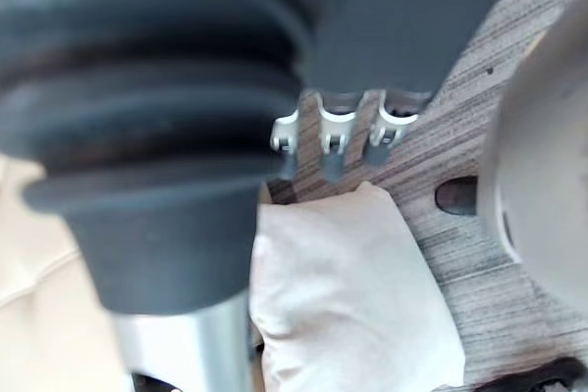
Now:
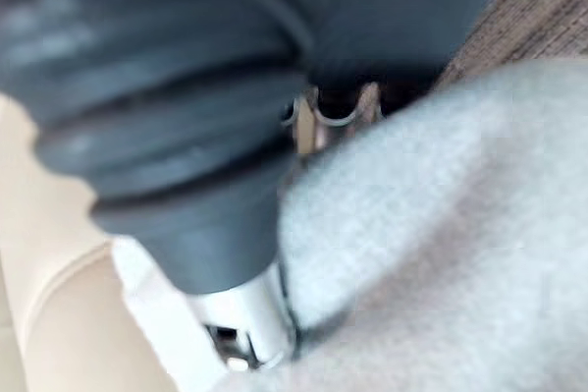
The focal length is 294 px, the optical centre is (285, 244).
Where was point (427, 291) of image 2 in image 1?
[317, 263]
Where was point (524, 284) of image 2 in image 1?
[335, 265]
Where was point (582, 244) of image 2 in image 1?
[349, 260]
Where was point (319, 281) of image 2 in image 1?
[296, 255]
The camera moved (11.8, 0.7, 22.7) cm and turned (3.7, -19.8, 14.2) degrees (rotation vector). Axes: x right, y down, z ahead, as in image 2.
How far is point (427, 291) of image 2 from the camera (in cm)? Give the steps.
In image 1: (317, 263)
Lens distortion: small
Corrected for the turn = (317, 263) rotated by (-3.7, 19.8, -14.2) degrees = (435, 262)
Disparity in y = 262 − 291 = -29 px
Pixels from centre = 262 − 244 = 18 px
Depth = (focal length × move down − pixels from centre × move ahead) / disparity = (294 × 0.7 − 18 × 22.7) / (-29) = (205.8 − 408.6) / (-29) = -202.8 / (-29) = 7.0 cm
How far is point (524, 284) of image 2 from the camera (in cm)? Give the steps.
In image 1: (335, 265)
Lens distortion: small
Corrected for the turn = (335, 265) rotated by (-3.7, 19.8, -14.2) degrees = (458, 260)
Disparity in x = 458 − 524 = -66 px
Pixels from centre = 458 − 285 = 173 px
Depth = (focal length × move right − pixels from centre × move ahead) / disparity = (294 × 11.8 − 173 × 22.7) / (-66) = (3469.2 − 3927.1) / (-66) = -457.9 / (-66) = 6.9 cm
